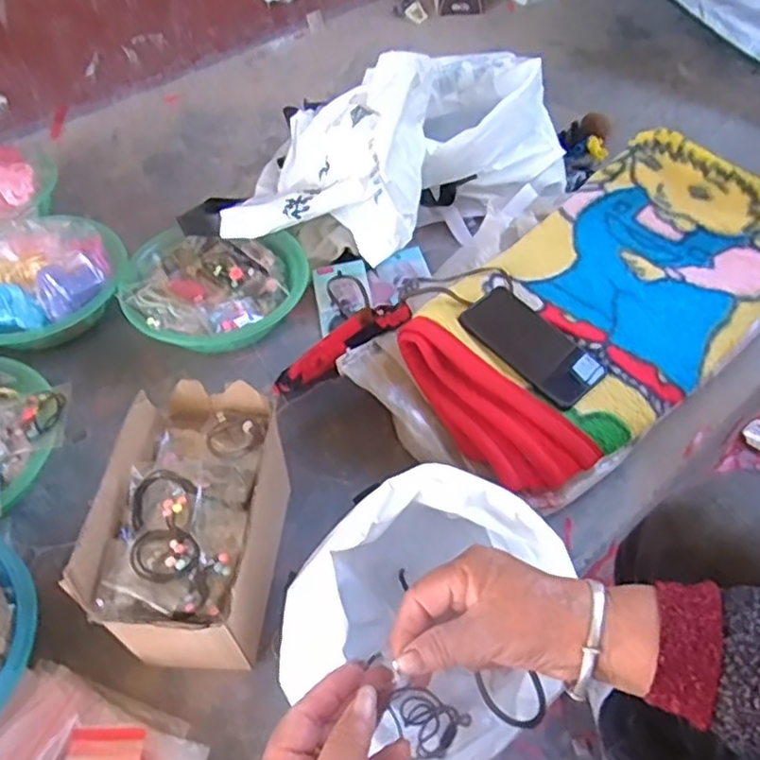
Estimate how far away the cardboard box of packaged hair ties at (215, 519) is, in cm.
62.1
